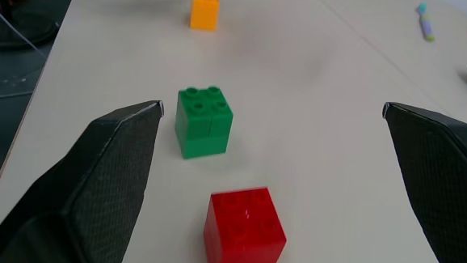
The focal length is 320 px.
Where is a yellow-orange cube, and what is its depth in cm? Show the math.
Pixel: (204, 10)
Edge pixels: (190, 8), (218, 10)
Apparent size = √((218 - 190)² + (10 - 8)²) = 28 px
Physical size ≈ 3.2 cm
Depth = focal length · physical size / apparent size = 320 · 3.2 / 28 = 36.6 cm
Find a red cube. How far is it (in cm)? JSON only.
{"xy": [244, 235], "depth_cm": 14.9}
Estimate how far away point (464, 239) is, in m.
0.064
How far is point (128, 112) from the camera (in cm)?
8.2
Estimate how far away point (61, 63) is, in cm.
28.1
